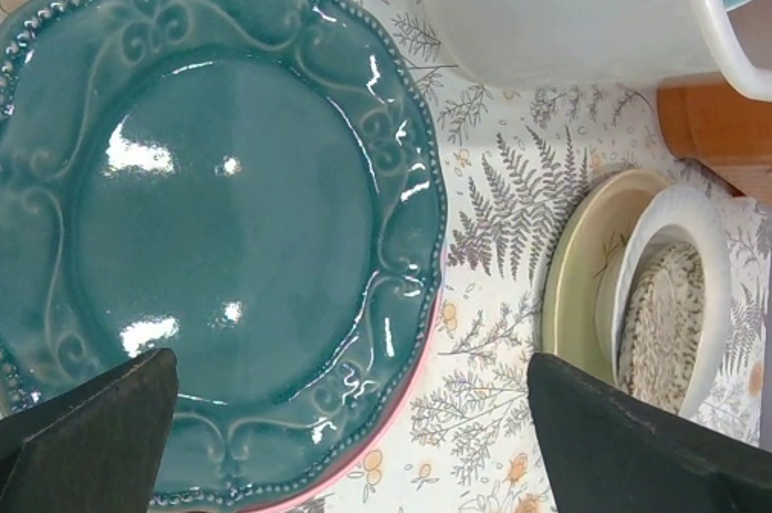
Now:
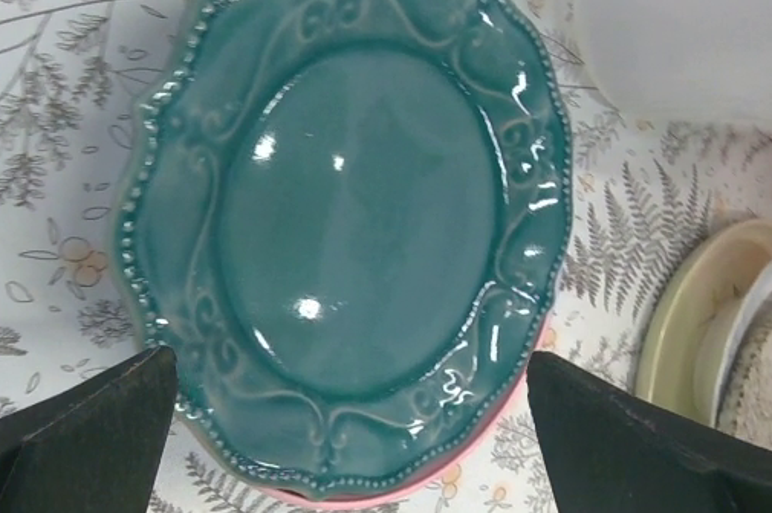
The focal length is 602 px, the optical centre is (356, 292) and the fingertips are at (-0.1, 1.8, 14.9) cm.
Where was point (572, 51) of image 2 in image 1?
[427, 32]
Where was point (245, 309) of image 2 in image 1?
[117, 341]
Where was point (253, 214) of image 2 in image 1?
[108, 245]
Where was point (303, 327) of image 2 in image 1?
[185, 348]
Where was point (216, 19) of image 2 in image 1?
[23, 56]
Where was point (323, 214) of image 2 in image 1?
[186, 233]
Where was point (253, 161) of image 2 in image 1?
[98, 192]
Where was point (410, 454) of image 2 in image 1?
[318, 452]
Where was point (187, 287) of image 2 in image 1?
[45, 332]
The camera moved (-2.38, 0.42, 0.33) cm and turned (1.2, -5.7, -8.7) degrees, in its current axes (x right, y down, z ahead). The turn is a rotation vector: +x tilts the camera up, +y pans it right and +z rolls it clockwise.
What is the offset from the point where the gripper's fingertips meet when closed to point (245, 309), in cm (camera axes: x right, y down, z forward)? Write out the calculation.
Match in image 1: (117, 341)
Lens distortion: small
With the camera's turn undone = (117, 341) rotated by (-1.2, 5.7, 8.7) degrees = (178, 321)
Parallax in x = 178 - 245 = -67 px
Pixels from centre = 178 - 356 = -178 px
Depth = (focal length * move right - pixels from centre * move ahead) / parallax = (602 * (-2.38) - (-178) * 0.33) / (-67) = (-1432.76 - (-58.74)) / (-67) = -1374.02 / (-67) = 20.5 cm
Right of the camera = (x - centre x) * depth / focal length = (245 - 356) * 20.5 / 602 = -3.8 cm
Down from the camera = (y - centre y) * depth / focal length = (309 - 292) * 20.5 / 602 = 0.6 cm
Offset = (right, down, depth) - fingertips = (-3.8, 0.6, 20.5) - (-0.1, 1.8, 14.9) = (-3.7, -1.2, 5.6) cm
Is that point where the fingertips would close? no
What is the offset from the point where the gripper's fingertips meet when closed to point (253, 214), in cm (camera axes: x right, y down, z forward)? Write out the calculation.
Match in image 1: (108, 245)
Lens distortion: small
With the camera's turn undone = (108, 245) rotated by (-1.2, 5.7, 8.7) degrees = (184, 228)
Parallax in x = 184 - 253 = -69 px
Pixels from centre = 184 - 356 = -172 px
Depth = (focal length * move right - pixels from centre * move ahead) / parallax = (602 * (-2.38) - (-172) * 0.33) / (-69) = (-1432.76 - (-56.76)) / (-69) = -1376 / (-69) = 19.9 cm
Right of the camera = (x - centre x) * depth / focal length = (253 - 356) * 19.9 / 602 = -3.4 cm
Down from the camera = (y - centre y) * depth / focal length = (214 - 292) * 19.9 / 602 = -2.6 cm
Offset = (right, down, depth) - fingertips = (-3.4, -2.6, 19.9) - (-0.1, 1.8, 14.9) = (-3.3, -4.4, 5.0) cm
Is that point where the fingertips would close? no
